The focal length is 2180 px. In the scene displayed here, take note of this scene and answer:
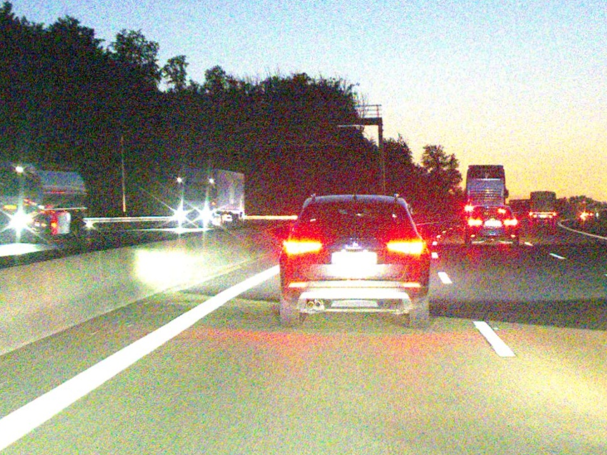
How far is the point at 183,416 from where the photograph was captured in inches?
606

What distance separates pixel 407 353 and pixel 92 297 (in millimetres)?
5973

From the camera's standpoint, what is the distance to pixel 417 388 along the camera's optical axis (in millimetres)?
17782

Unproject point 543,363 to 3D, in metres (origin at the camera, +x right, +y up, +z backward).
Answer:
(2.28, -1.28, -20.64)

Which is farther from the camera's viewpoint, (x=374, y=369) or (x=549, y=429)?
(x=374, y=369)

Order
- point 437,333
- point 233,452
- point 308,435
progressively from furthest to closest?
point 437,333 → point 308,435 → point 233,452

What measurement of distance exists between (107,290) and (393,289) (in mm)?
6119

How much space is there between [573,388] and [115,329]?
8623 mm

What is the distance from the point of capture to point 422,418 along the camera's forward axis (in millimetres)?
15467

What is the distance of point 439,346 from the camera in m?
23.0

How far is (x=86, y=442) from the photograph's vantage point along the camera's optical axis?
44.6 feet

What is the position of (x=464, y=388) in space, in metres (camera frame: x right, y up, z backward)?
(1.32, -1.31, -17.79)

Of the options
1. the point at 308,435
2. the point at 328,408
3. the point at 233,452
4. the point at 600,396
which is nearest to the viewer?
the point at 233,452

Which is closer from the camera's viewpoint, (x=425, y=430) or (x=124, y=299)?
(x=425, y=430)

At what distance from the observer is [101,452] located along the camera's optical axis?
13.2m

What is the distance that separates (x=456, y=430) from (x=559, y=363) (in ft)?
20.3

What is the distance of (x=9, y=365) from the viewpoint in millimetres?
19288

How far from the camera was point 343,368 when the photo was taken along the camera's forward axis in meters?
19.8

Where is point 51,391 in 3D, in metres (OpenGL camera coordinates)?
(-1.98, -1.29, -17.16)

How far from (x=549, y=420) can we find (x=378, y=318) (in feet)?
26.1

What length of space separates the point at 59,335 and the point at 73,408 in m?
7.23

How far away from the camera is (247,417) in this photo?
15.4 m

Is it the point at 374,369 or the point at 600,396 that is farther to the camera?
the point at 374,369
